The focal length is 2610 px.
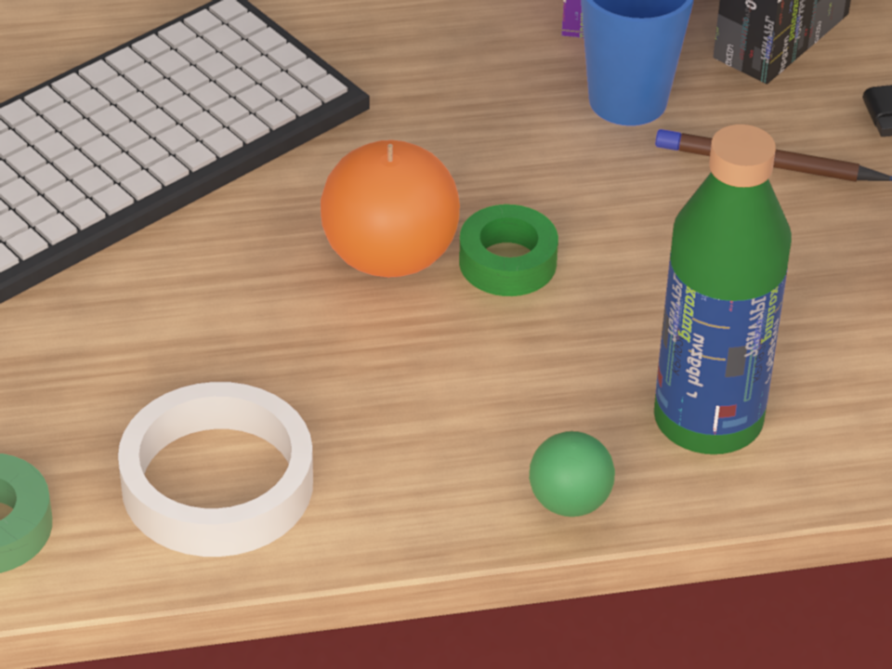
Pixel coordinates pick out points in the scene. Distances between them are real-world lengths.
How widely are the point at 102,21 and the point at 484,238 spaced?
0.996 feet

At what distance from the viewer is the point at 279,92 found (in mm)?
1510

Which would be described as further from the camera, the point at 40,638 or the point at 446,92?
the point at 446,92

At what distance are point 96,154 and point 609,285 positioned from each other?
0.299 m

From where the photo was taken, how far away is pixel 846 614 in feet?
7.237

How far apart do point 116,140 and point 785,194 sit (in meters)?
0.380

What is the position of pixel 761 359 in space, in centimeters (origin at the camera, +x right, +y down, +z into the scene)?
(15.7, 1.2, 129.8)

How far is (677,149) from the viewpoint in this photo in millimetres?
1501

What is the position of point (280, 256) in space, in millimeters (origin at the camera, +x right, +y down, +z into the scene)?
(-91, -43, 1437)

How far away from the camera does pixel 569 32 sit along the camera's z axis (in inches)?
62.05

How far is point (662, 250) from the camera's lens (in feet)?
4.743

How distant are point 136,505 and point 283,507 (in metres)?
0.073

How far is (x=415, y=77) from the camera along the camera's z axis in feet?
5.082

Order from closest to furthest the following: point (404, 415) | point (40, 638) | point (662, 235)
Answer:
point (40, 638), point (404, 415), point (662, 235)

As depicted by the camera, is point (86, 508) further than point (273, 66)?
No

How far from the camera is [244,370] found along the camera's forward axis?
54.10 inches

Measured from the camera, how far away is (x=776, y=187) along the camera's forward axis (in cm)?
148.5
